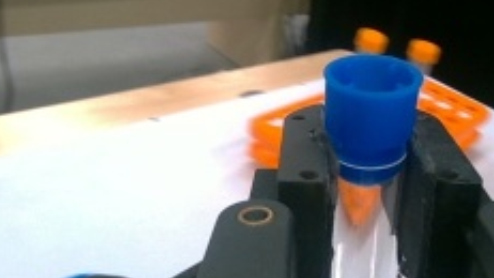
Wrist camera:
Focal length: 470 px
Measure the width of the blue cap at pixel [375, 131] from the image. Answer in m. Digits only. -> 0.018
Checking: how far is the blue cap at pixel [375, 131] from my camera right now in m? Digits only. -> 0.089
How long is the blue cap at pixel [375, 131] at its longest point in m? Digits only. -> 0.026
